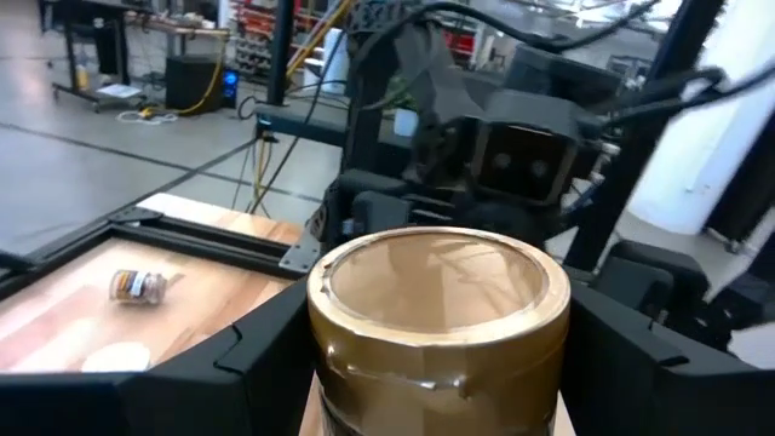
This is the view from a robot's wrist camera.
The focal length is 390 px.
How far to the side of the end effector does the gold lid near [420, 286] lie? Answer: 0.3 cm left, approximately.
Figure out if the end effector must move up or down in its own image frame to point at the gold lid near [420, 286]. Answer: It's up.
